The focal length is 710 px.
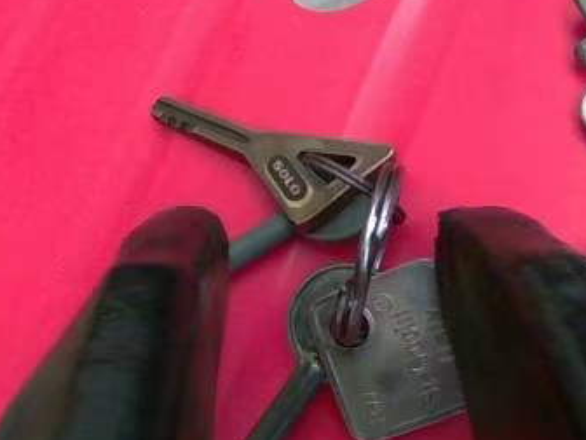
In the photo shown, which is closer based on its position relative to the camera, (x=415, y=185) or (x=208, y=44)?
(x=415, y=185)

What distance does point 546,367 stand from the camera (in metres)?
0.065

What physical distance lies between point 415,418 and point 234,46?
3.47 inches

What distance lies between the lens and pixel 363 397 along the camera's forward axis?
4.36 inches

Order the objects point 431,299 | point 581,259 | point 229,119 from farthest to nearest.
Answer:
1. point 229,119
2. point 431,299
3. point 581,259

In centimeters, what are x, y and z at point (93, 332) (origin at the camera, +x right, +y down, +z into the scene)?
(-1.9, 1.1, 6.9)

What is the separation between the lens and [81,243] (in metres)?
0.153

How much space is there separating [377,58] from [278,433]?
72mm

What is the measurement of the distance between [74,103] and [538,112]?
4.17 inches

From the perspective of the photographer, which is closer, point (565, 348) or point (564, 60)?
point (565, 348)

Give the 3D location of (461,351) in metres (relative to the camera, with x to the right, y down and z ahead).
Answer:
(0.025, 0.020, 0.105)

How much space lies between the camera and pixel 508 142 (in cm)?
11.9

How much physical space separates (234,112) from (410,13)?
4.1 centimetres

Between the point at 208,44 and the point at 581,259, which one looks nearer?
the point at 581,259

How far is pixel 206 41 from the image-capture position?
0.517 ft

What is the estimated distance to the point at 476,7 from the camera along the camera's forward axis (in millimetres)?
131

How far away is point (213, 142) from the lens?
143 mm

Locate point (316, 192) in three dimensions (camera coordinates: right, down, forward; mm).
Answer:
(4, -5, 124)

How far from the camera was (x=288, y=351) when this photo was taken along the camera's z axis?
0.123 metres

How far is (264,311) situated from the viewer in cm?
12.8

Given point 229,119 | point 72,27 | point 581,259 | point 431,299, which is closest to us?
point 581,259

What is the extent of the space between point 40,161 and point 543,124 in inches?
4.41

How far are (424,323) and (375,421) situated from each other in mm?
17
